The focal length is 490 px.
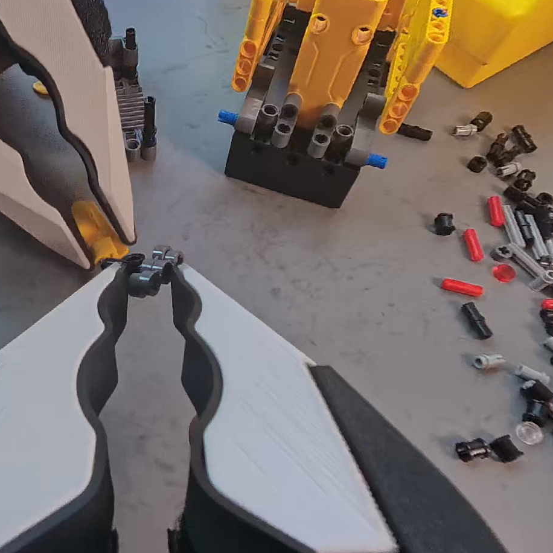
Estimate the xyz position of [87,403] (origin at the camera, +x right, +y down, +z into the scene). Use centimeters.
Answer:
(-3.6, 2.4, 8.4)

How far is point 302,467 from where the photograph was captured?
7.6 centimetres

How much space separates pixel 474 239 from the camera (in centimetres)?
24.9

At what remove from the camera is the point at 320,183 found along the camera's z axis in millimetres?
234

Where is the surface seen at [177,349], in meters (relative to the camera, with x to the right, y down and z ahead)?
(-0.041, 0.029, 0.186)

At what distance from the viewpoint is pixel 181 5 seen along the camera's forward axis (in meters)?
0.30

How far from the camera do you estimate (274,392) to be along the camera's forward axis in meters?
0.09

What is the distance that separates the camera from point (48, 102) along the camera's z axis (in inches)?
9.39

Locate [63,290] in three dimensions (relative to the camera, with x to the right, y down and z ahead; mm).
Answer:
(-88, 6, 186)

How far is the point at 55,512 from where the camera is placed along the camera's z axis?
5.9cm

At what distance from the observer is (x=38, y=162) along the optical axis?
0.22 meters

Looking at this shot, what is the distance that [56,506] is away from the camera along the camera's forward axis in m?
0.06
